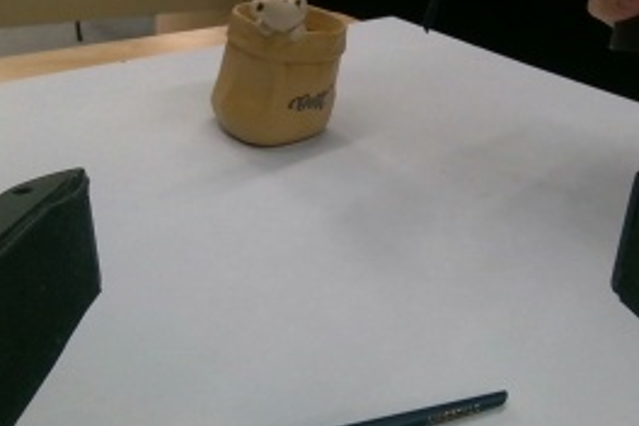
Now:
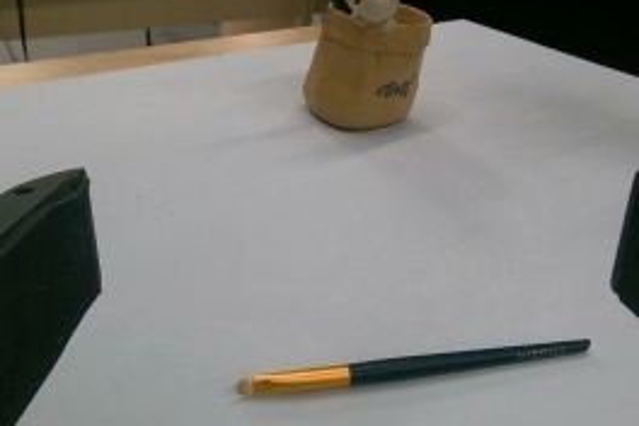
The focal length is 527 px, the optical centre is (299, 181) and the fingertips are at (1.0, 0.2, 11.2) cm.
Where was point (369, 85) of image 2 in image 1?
[279, 99]
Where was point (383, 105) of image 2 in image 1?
[296, 119]
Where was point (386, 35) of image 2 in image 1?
[295, 43]
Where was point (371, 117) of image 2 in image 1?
[283, 132]
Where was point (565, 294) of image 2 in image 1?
[487, 330]
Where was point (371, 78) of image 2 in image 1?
[281, 91]
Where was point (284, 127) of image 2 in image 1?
[190, 144]
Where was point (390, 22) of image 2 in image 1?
[300, 30]
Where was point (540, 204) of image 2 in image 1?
[463, 225]
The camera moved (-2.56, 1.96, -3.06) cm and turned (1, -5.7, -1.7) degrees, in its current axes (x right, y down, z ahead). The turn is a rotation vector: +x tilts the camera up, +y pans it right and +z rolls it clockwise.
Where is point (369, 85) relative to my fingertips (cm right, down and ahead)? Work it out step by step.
Match in image 1: (279, 99)
Lens distortion: small
Corrected for the turn = (279, 99) rotated by (-1, 5.7, 1.7) degrees = (334, 109)
Shift in x = 334 - 369 = -35 px
Pixels from centre = 334 - 299 = 35 px
Depth = (focal length * move right - pixels from centre * move ahead) / shift = (527 * (-2.56) - 35 * (-3.06)) / (-35) = (-1349.12 - (-107.1)) / (-35) = -1242.02 / (-35) = 35.5 cm
Right of the camera = (x - centre x) * depth / focal length = (369 - 299) * 35.5 / 527 = 4.7 cm
Down from the camera = (y - centre y) * depth / focal length = (85 - 181) * 35.5 / 527 = -6.5 cm
Offset = (right, down, depth) - fingertips = (4.7, -6.5, 35.5) - (1.0, 0.2, 11.2) = (3.7, -6.7, 24.3) cm
If I closed now, would that point be between the fingertips? no
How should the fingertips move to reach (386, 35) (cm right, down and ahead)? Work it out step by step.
Match in image 1: (295, 43)
Lens distortion: small
Corrected for the turn = (295, 43) rotated by (-1, 5.7, 1.7) degrees = (351, 53)
Shift in x = 351 - 386 = -35 px
Pixels from centre = 351 - 299 = 52 px
Depth = (focal length * move right - pixels from centre * move ahead) / shift = (527 * (-2.56) - 52 * (-3.06)) / (-35) = (-1349.12 - (-159.12)) / (-35) = -1190 / (-35) = 34.0 cm
Right of the camera = (x - centre x) * depth / focal length = (386 - 299) * 34.0 / 527 = 5.6 cm
Down from the camera = (y - centre y) * depth / focal length = (35 - 181) * 34.0 / 527 = -9.4 cm
Offset = (right, down, depth) - fingertips = (5.6, -9.4, 34.0) - (1.0, 0.2, 11.2) = (4.6, -9.6, 22.8) cm
If I closed now, would that point be between the fingertips? no
